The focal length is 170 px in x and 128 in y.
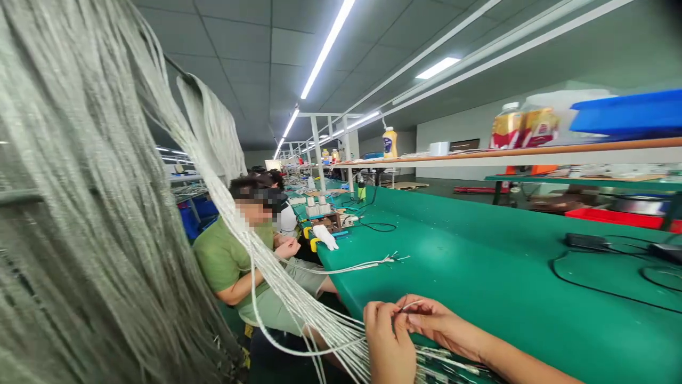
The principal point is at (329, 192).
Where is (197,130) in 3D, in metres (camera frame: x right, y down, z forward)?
(-0.630, -0.394, 0.807)

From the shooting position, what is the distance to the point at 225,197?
0.400 meters

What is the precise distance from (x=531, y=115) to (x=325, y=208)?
77.2 cm

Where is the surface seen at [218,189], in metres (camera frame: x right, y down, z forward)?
(-0.264, -0.008, 0.403)

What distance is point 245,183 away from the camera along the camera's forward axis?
25.26 inches

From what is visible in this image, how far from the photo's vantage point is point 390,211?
43.69 inches

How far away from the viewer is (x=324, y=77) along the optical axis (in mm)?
2414

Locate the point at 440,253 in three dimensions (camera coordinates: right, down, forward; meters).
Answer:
(0.383, 0.280, 0.584)

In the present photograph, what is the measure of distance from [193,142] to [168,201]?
8.80 inches

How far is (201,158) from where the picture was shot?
40.1 cm

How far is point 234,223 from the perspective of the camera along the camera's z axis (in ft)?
1.276

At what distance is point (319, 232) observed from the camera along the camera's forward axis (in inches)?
29.43

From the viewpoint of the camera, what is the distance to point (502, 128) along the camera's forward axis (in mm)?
520

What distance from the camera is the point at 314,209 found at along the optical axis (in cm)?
77.6
